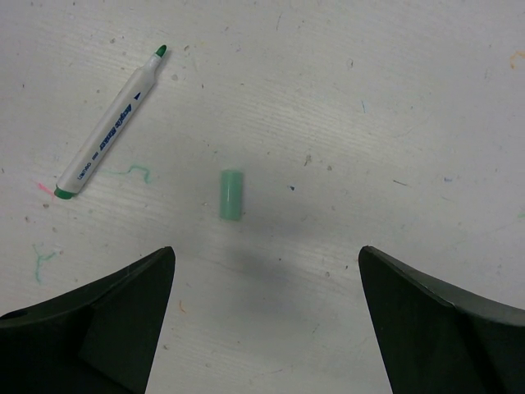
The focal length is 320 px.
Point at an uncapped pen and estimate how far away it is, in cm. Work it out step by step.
Position in the image: (111, 123)
Endpoints: (60, 198), (166, 47)
Size in the image = √((166 − 60)² + (198 − 47)²) = 184 px
True size ≈ 11.1 cm
Depth = focal length × true size / size in the image = 320 × 11.1 / 184 = 19.3 cm
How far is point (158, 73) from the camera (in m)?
0.20
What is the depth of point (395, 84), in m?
0.20
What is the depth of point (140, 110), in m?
0.20
